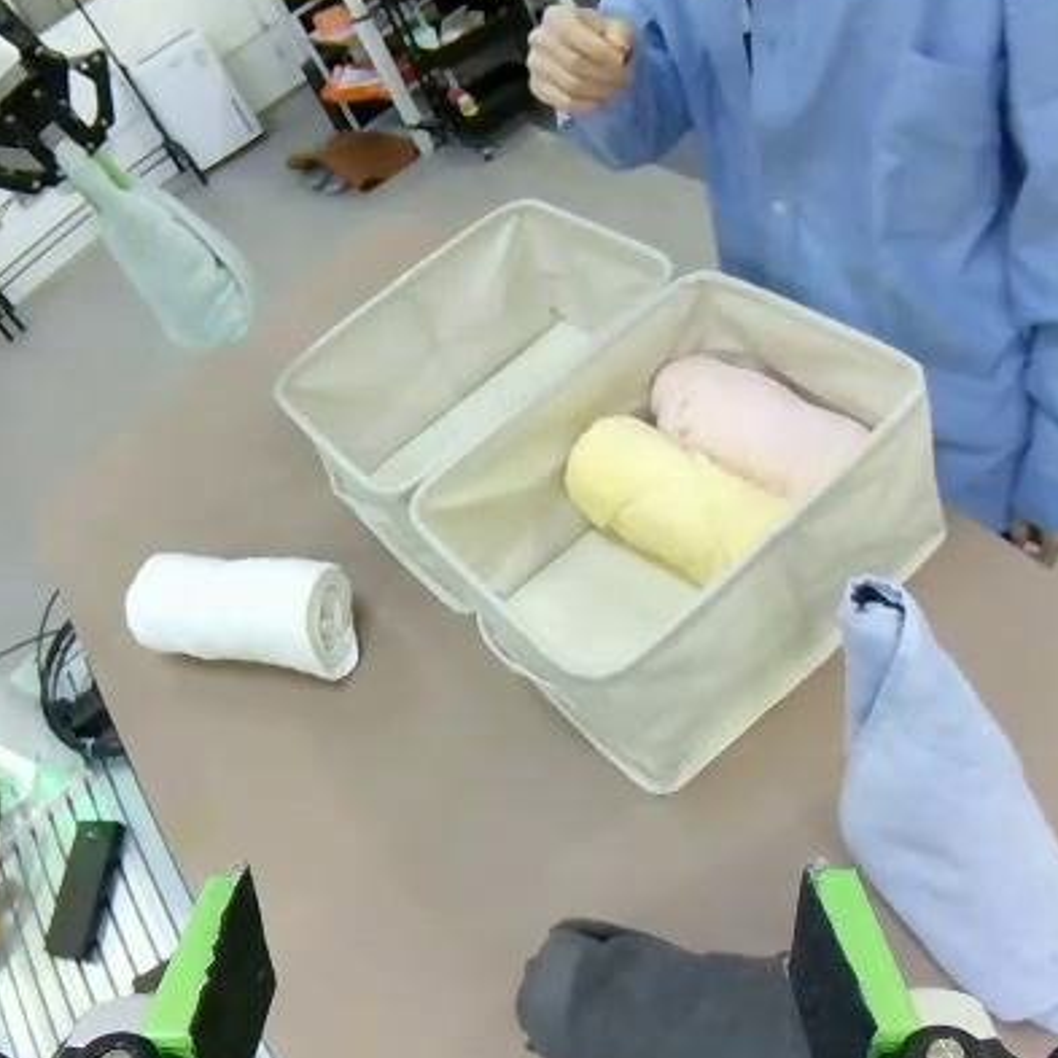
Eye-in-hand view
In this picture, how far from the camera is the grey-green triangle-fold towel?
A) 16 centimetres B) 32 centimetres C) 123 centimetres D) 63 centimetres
D) 63 centimetres

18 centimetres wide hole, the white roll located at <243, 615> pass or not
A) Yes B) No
A) Yes

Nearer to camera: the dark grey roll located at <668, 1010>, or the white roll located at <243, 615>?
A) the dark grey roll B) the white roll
A) the dark grey roll

